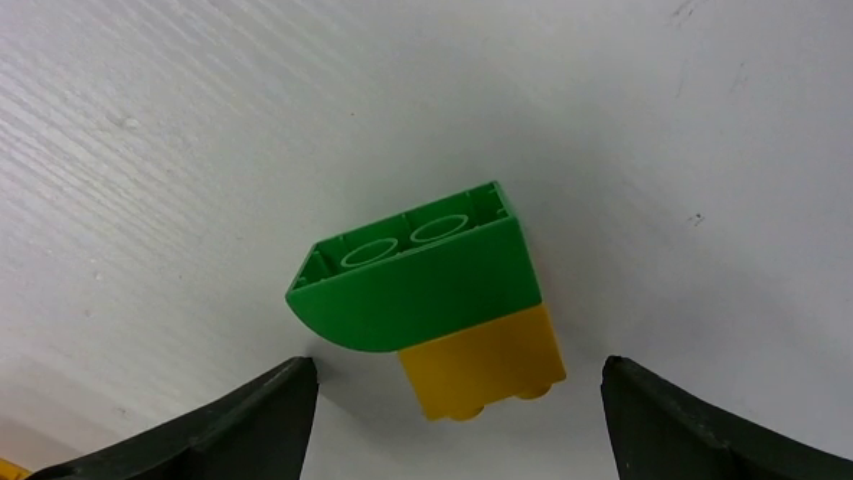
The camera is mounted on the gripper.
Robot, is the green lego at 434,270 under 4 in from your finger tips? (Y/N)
Y
